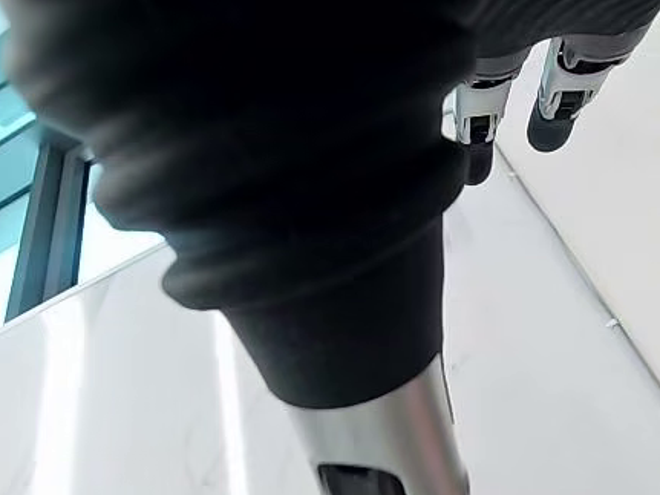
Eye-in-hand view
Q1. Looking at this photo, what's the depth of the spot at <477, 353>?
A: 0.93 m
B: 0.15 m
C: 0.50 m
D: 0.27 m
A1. C

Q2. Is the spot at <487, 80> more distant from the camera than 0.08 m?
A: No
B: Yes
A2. B

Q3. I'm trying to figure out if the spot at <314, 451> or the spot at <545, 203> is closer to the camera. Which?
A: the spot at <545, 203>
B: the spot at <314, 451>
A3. B

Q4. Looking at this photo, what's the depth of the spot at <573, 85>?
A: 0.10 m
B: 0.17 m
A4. B

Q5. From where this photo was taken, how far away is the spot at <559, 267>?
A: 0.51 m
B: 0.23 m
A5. A

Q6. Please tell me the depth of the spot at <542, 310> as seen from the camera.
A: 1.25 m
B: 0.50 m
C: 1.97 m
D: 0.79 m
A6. B

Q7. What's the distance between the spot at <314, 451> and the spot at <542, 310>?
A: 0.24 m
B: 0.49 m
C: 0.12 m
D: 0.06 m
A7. B

